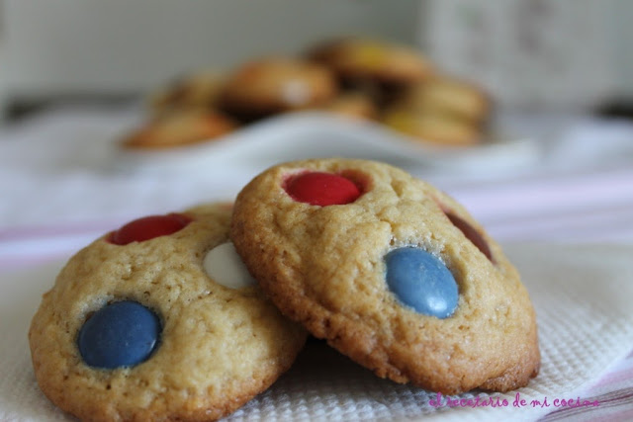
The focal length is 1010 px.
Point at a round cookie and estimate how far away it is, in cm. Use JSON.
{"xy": [388, 275], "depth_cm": 17.2}
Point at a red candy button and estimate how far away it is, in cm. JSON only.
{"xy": [148, 228], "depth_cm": 19.1}
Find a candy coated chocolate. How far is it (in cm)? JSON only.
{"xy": [119, 335], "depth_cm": 16.8}
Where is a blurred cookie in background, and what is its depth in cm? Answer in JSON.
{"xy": [373, 61], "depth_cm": 42.7}
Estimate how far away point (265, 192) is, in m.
0.184
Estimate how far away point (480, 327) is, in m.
0.173
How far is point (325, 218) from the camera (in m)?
0.176
